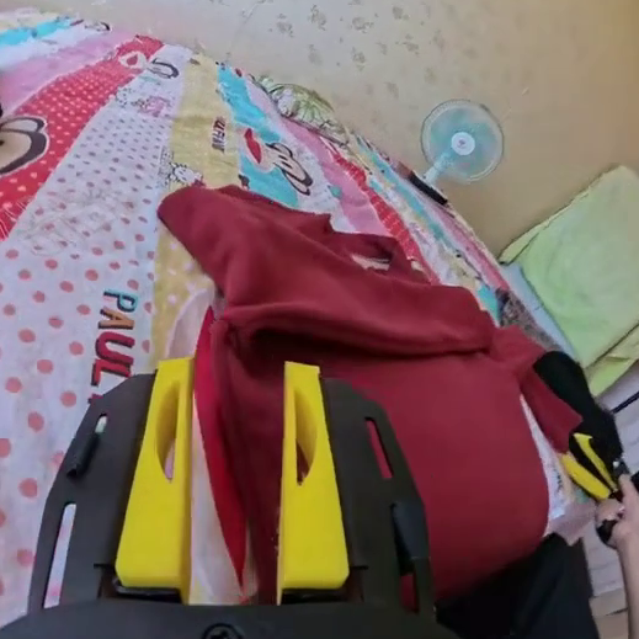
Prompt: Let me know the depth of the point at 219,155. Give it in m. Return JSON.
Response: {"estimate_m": 0.538}

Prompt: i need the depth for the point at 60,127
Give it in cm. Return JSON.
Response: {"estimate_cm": 35.0}

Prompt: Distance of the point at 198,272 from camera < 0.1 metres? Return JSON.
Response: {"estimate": false}

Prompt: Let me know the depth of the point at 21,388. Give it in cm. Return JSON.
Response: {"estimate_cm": 13.5}

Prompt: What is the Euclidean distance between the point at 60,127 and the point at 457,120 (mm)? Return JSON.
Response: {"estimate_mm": 1704}

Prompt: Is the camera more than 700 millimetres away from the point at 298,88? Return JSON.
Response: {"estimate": true}

